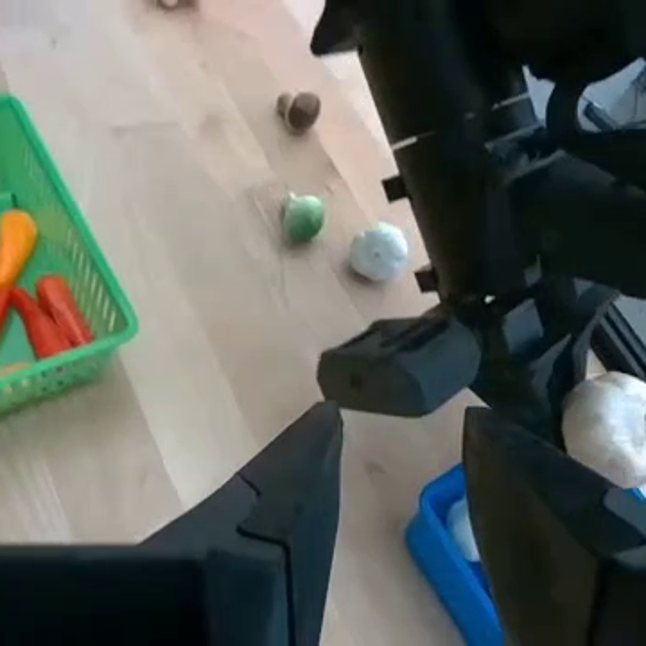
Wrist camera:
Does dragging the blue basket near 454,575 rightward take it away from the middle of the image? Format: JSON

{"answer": "yes"}

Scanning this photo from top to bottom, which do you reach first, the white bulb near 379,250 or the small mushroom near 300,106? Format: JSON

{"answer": "the small mushroom"}

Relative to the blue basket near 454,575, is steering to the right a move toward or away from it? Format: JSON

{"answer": "toward"}

